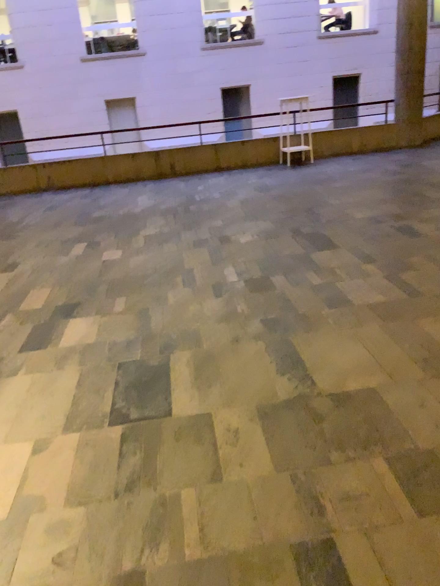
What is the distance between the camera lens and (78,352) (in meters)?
2.98

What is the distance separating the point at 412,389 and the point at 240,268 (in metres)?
2.10

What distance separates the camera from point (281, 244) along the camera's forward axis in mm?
4637

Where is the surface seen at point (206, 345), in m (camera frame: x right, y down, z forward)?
(-0.08, 0.35, 2.88)

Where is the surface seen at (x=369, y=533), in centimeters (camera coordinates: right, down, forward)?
(49, 80, 158)

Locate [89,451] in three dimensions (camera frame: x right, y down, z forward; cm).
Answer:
(-55, 70, 208)

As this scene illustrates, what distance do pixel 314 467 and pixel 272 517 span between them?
0.94 ft

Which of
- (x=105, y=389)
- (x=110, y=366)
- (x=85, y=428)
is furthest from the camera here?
(x=110, y=366)

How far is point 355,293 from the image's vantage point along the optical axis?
3357mm

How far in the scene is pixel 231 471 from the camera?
1.89m

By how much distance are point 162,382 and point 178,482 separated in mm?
753

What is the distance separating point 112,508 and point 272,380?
102 centimetres

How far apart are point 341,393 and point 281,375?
12.9 inches

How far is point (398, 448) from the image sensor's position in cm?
191

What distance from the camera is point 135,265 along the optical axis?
451 cm

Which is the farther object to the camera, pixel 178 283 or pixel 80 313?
pixel 178 283

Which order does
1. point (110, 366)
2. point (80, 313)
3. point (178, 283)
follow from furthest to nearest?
point (178, 283) → point (80, 313) → point (110, 366)

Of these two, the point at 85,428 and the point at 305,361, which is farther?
the point at 305,361

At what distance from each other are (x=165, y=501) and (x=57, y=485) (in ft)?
1.49

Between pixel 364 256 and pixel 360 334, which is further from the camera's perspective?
pixel 364 256

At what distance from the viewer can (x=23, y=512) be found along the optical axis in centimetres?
180

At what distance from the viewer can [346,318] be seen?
3.01 meters

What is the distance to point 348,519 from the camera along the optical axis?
1635 mm
